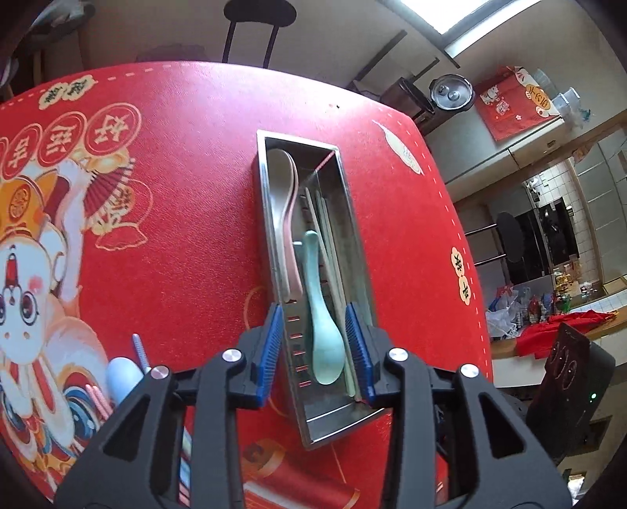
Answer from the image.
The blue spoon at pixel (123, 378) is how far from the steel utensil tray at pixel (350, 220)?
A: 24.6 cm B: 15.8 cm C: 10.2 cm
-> A
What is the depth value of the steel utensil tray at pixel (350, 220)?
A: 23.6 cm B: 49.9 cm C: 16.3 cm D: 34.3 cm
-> A
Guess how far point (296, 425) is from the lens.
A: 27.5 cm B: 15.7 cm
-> B
